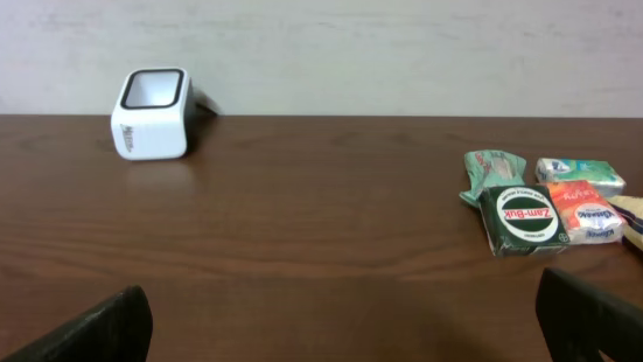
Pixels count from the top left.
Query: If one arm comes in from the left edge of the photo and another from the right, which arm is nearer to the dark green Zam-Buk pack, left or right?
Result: Right.
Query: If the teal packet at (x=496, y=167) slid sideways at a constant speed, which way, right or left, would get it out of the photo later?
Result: Left.
